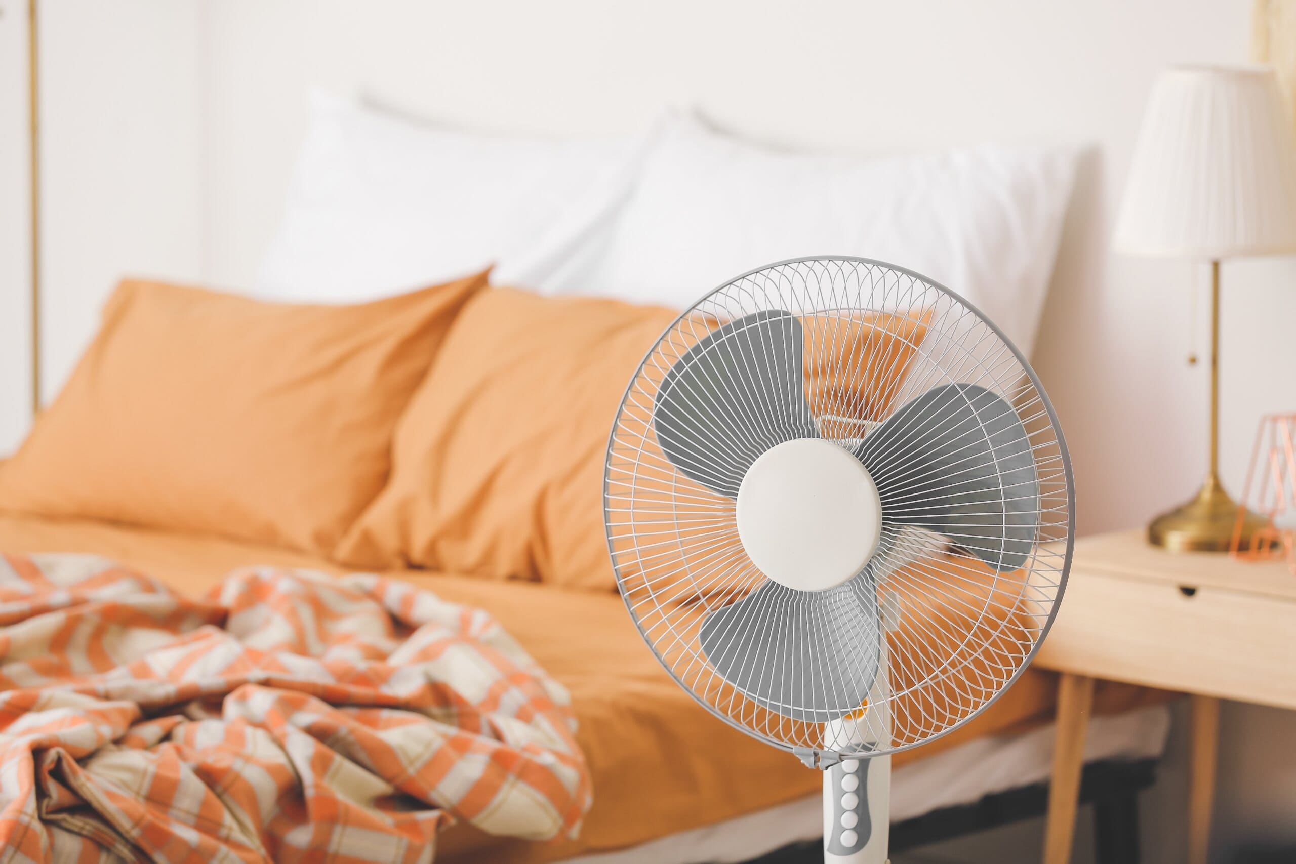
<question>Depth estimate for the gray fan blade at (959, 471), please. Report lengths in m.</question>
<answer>1.59 m.</answer>
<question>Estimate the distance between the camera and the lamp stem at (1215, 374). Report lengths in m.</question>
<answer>2.34 m.</answer>
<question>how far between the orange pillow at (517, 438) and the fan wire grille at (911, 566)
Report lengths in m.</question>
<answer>0.91 m.</answer>
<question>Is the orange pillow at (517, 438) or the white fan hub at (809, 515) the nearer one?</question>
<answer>The white fan hub.</answer>
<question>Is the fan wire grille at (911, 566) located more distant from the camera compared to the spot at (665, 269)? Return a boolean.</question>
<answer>False</answer>
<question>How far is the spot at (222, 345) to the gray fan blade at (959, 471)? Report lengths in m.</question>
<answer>1.44 m.</answer>
